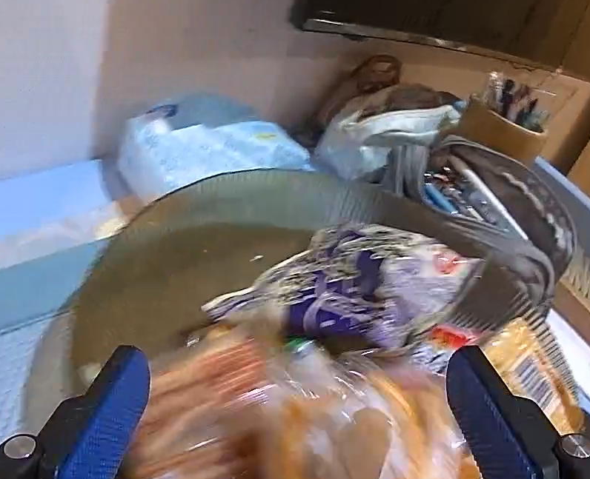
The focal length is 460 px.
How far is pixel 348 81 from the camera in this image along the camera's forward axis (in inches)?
18.95

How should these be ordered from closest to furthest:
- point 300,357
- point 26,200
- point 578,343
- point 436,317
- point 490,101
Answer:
point 300,357
point 436,317
point 26,200
point 578,343
point 490,101

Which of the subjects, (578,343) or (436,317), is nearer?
(436,317)

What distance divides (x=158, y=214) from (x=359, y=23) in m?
0.199

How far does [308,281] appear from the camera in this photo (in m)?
0.225

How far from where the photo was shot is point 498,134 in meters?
0.415

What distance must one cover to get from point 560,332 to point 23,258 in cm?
45.5

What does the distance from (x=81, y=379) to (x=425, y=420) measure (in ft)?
0.423

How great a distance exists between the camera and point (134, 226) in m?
0.213

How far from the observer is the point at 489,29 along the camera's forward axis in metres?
0.409

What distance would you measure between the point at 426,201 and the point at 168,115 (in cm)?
21.7

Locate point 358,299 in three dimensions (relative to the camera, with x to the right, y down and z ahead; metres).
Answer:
(0.029, 0.028, 0.209)

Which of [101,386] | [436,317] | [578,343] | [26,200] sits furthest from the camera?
[578,343]

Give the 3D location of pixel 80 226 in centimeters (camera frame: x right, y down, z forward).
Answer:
(-15.4, -0.8, 30.2)

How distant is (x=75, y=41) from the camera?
281mm

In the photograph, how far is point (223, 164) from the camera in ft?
1.054

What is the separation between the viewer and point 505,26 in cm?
42.6

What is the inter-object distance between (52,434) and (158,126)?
0.285 metres

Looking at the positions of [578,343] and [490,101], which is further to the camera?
[490,101]

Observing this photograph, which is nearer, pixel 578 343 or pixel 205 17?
pixel 205 17

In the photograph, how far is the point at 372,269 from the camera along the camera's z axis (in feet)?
0.727

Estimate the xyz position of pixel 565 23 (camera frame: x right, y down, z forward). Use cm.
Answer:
(39.7, -31.3, 52.5)
